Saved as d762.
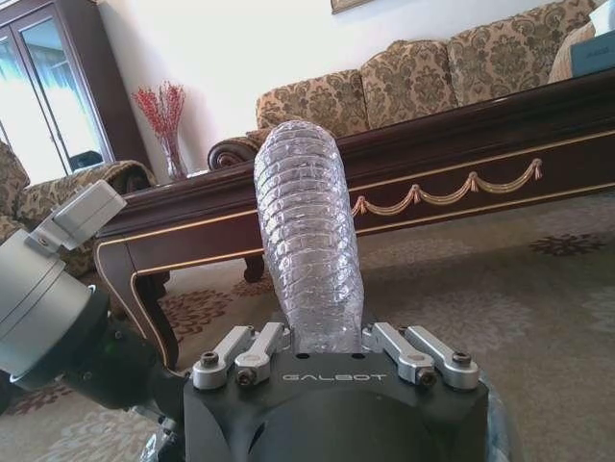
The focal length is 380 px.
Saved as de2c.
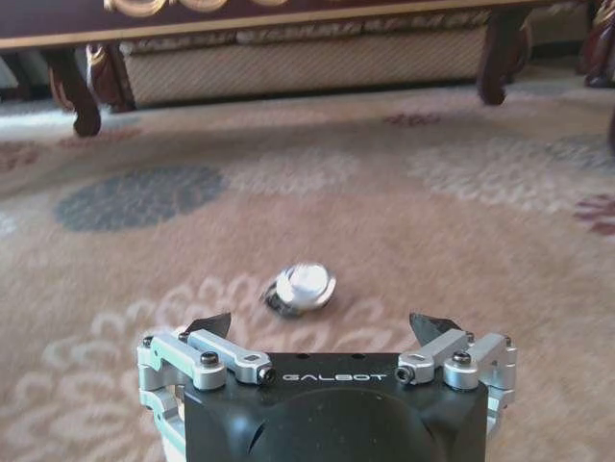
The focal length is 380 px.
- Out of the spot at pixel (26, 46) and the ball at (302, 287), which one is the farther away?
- the spot at pixel (26, 46)
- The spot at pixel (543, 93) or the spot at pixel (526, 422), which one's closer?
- the spot at pixel (526, 422)
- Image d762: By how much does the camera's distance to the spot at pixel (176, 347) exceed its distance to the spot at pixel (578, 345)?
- roughly 0.32 meters
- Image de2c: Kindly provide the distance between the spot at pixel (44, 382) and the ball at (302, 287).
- roughly 0.28 meters
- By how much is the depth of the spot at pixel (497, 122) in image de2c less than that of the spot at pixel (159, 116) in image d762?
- 1.78 meters
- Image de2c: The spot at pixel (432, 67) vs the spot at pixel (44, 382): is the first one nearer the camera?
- no
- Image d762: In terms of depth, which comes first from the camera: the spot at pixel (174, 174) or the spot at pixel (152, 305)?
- the spot at pixel (152, 305)
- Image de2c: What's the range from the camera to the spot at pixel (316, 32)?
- roughly 1.63 meters
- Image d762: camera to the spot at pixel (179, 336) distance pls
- roughly 1.31 meters
